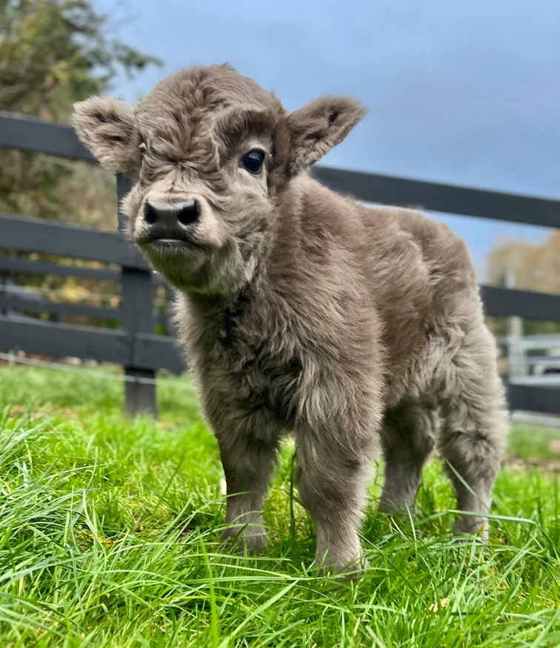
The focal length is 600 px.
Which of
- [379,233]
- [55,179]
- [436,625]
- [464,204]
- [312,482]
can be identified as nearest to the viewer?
[436,625]

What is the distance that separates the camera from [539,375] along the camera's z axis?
39.9ft

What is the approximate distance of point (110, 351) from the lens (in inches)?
214

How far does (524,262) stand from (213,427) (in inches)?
1551

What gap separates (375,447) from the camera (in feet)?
7.63

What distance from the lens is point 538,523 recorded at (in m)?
2.70

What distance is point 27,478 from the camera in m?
2.20

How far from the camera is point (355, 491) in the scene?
87.4 inches

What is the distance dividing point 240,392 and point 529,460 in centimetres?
513

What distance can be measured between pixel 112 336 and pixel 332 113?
379 centimetres

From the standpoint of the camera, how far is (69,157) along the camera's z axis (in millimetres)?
5191

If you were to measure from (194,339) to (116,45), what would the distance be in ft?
38.9

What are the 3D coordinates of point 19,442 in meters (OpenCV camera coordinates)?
(-1.09, 0.50, 2.51)

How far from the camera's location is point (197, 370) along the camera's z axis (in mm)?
2408

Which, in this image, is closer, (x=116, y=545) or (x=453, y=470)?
(x=116, y=545)

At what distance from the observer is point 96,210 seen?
13945mm

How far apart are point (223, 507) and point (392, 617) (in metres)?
1.01

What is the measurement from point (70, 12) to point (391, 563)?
12916 millimetres

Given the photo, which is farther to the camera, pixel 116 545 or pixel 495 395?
pixel 495 395

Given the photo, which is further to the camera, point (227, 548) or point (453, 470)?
point (453, 470)

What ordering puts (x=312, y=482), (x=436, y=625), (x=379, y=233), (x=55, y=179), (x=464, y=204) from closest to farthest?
(x=436, y=625) → (x=312, y=482) → (x=379, y=233) → (x=464, y=204) → (x=55, y=179)

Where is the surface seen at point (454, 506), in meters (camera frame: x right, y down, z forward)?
(0.97, 1.01, 3.34)

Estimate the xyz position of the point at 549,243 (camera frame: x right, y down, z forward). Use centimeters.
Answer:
(1653, -493, 3672)
